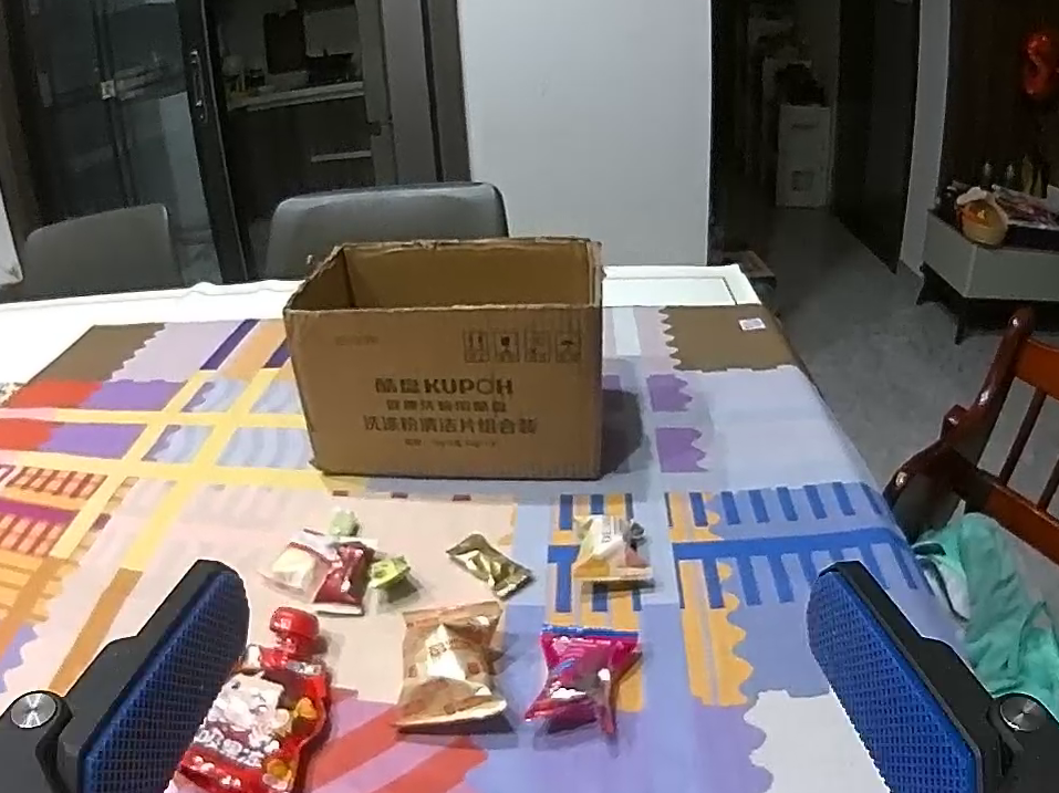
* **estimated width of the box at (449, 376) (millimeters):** 228
